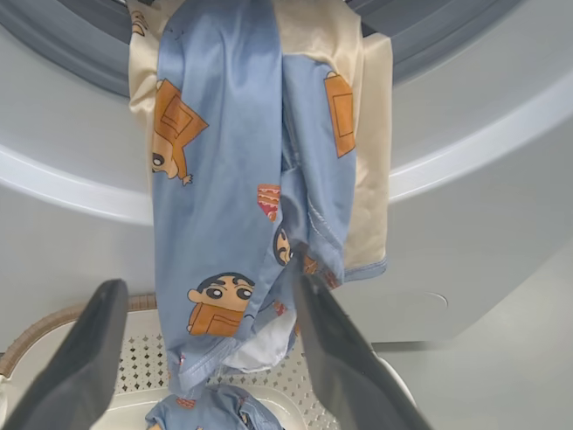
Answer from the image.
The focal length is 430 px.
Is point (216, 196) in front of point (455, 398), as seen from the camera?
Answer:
yes
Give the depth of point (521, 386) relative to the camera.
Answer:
roughly 571 mm
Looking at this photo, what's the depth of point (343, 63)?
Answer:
roughly 214 mm
